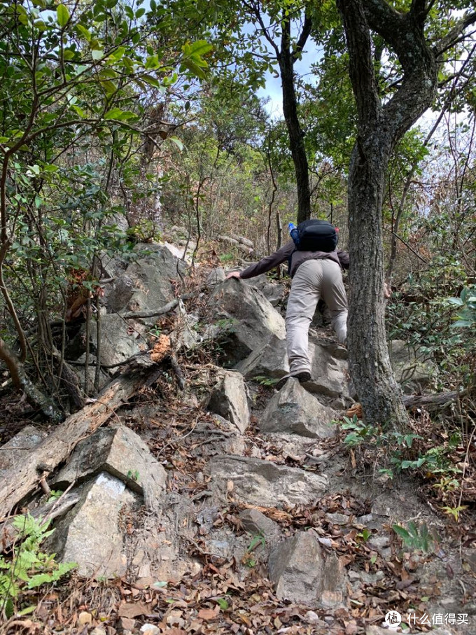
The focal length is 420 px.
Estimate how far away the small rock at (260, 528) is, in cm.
290.8
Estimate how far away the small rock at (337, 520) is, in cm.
296.7
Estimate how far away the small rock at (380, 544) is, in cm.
270.7
